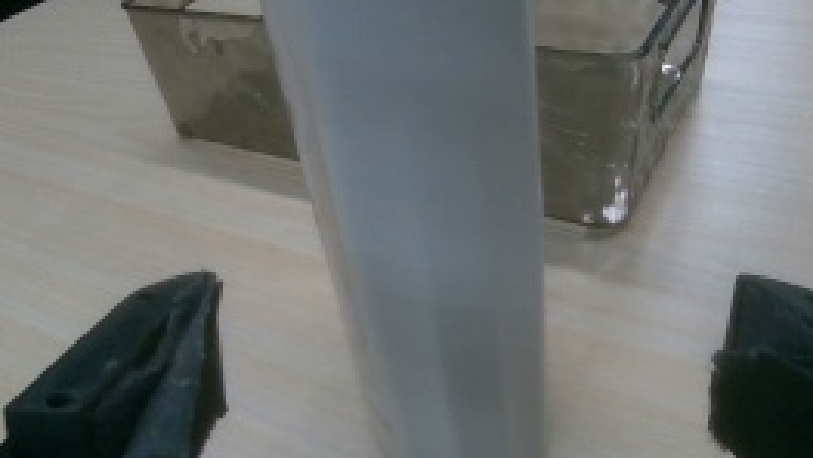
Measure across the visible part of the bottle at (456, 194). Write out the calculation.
Physical size ≈ 4.7 cm
Edges: (315, 202), (540, 190)
Apparent size = √((540 - 315)² + (202 - 190)²) = 225 px
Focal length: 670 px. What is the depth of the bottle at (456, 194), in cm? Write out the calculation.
Depth = focal length × physical size / apparent size = 670 × 4.7 / 225 = 14.0 cm
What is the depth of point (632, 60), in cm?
22.1
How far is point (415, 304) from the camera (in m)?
0.147
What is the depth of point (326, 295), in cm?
27.0
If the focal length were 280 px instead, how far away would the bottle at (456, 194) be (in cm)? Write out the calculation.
Depth = focal length × physical size / apparent size = 280 × 4.7 / 225 = 5.8 cm
